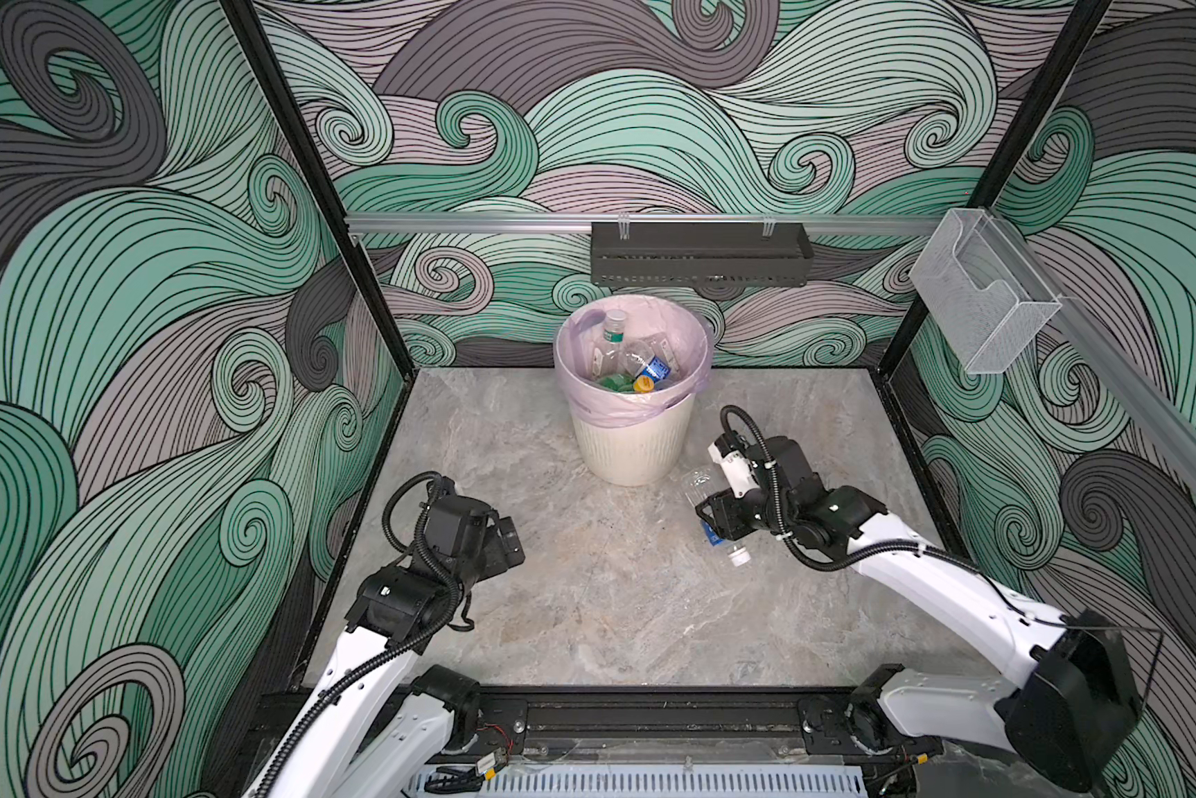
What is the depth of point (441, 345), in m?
1.226
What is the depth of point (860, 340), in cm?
122.4
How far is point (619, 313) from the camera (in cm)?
95.9
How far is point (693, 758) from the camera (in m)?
0.725
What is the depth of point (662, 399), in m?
0.803
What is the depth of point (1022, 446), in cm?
86.2
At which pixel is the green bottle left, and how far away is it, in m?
(619, 383), 0.921 m
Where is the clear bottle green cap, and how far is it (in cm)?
(611, 361), 97.1 cm
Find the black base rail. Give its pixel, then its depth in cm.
(513, 726), 74.3 cm
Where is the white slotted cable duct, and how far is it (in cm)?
(820, 782), 71.0 cm
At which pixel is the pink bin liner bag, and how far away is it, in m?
(582, 327), 0.941 m
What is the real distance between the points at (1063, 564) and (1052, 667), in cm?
51.8
